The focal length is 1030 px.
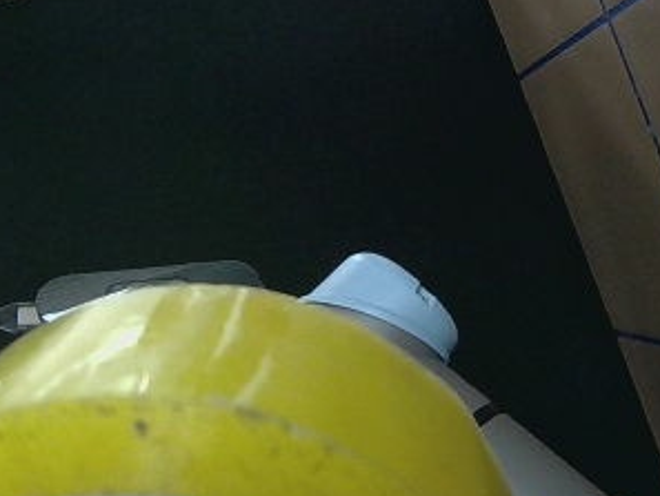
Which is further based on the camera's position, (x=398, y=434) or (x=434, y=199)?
(x=434, y=199)

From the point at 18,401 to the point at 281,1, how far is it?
1.417m

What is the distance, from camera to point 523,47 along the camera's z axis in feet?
4.619

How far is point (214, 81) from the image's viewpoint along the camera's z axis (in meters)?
1.463

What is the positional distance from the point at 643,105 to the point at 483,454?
1.024 m

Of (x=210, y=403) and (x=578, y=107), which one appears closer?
(x=210, y=403)

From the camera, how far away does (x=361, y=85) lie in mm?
1471

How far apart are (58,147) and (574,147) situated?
27.97 inches

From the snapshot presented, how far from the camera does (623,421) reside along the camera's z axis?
1.475m

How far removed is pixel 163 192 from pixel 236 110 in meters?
0.154

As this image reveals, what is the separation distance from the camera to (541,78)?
1.384m

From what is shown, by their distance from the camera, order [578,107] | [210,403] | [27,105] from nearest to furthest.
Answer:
[210,403] → [578,107] → [27,105]

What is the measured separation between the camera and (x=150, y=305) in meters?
0.123

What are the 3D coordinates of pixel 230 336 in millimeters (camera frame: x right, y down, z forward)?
(-11, 9, 113)

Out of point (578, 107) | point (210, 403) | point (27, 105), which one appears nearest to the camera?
point (210, 403)

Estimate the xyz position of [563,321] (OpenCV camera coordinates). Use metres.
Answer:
(0.335, 0.105, 1.477)

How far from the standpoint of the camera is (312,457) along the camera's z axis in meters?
0.100

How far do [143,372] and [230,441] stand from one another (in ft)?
0.037

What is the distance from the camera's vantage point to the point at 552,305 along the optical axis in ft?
4.845

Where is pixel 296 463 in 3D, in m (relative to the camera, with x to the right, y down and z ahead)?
(-0.003, 0.020, 0.100)

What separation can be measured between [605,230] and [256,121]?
51.0cm

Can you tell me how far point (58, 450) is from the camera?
10.0cm

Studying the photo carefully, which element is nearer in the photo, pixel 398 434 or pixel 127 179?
pixel 398 434
